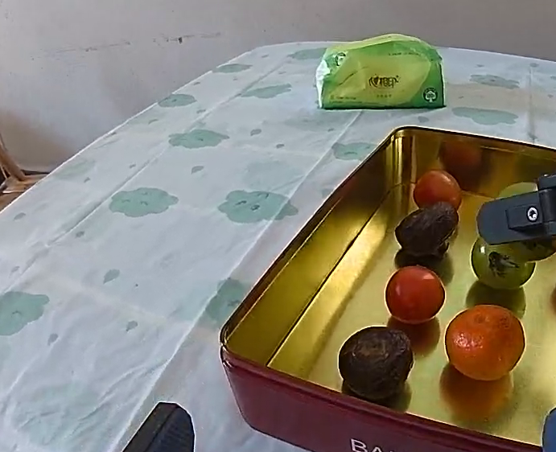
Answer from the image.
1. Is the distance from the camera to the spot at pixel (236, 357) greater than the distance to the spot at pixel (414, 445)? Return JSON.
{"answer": true}
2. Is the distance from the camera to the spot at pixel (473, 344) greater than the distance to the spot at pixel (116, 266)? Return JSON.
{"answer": false}
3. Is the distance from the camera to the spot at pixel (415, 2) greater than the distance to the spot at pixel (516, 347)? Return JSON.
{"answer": true}
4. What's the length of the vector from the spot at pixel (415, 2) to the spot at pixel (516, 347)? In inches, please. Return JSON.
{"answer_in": 34.5}
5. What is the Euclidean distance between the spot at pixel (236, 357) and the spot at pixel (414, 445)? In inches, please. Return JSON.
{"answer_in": 3.0}
